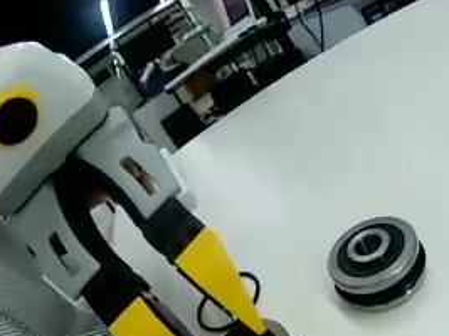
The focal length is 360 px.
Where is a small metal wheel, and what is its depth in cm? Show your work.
Location: (379, 259)
Endpoints: (334, 286), (420, 243)
Apparent size = √((420 - 334)² + (286 - 243)²) = 96 px
Real size ≈ 4.0 cm
Depth = focal length · real size / apparent size = 360 · 4.0 / 96 = 15.0 cm
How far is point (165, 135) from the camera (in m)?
3.685
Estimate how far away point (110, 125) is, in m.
0.161
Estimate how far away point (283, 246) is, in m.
0.216
